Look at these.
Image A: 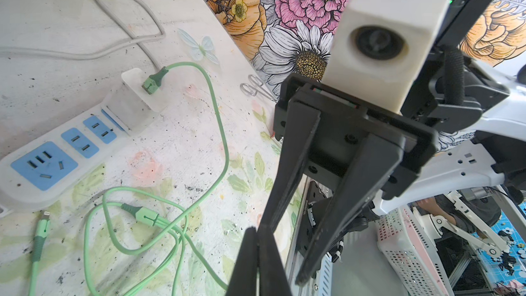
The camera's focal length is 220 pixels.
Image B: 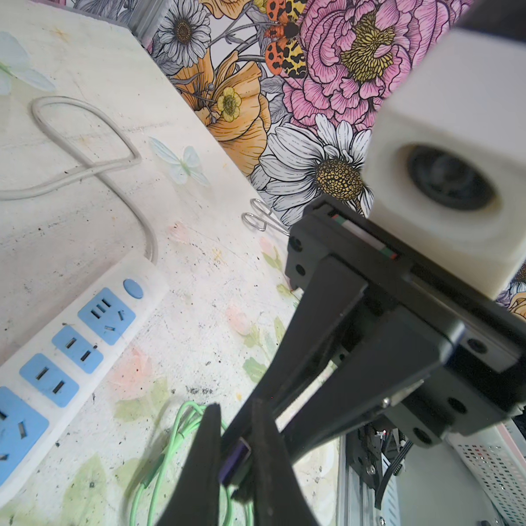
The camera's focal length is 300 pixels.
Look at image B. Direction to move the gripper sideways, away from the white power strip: right.
